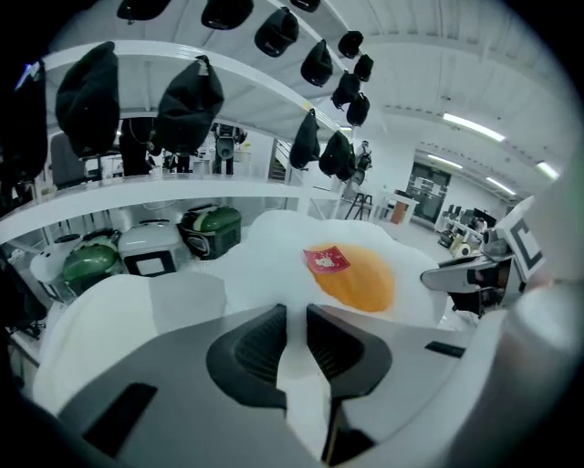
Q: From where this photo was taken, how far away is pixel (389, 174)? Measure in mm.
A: Roughly 3255 millimeters from the viewpoint.
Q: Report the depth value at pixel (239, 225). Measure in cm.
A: The camera is 85.2 centimeters from pixel (239, 225).
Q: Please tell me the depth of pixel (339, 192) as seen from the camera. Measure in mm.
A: Around 1016 millimeters.
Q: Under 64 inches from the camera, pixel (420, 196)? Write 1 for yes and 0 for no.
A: 0
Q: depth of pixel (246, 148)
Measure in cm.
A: Its depth is about 275.9 centimeters.
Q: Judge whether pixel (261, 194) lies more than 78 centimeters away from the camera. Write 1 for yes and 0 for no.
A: 0
